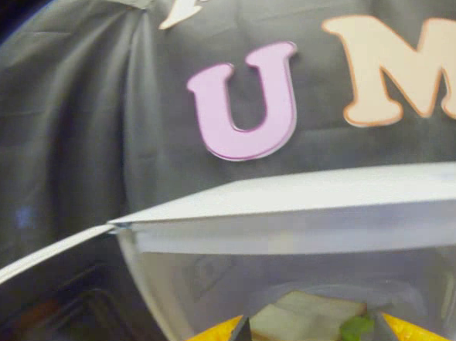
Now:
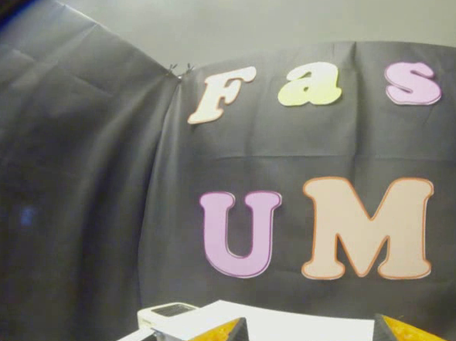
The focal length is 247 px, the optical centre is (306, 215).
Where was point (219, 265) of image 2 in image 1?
[226, 151]
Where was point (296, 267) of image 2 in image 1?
[334, 118]
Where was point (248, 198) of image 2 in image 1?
[250, 58]
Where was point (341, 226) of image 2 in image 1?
[383, 58]
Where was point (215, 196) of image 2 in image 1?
[206, 73]
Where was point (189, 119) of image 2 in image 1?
[162, 26]
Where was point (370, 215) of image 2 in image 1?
[414, 47]
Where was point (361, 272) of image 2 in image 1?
[423, 111]
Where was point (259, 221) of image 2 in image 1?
[270, 77]
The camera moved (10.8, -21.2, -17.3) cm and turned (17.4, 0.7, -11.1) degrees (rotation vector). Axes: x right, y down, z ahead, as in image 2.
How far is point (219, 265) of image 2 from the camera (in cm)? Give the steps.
Same point in image 1: (226, 151)
Lens distortion: too large to triangulate
Depth by eye: about 73.6 cm
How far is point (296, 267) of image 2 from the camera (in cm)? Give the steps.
Same point in image 1: (334, 118)
Lens distortion: too large to triangulate
Depth by eye: about 68.0 cm
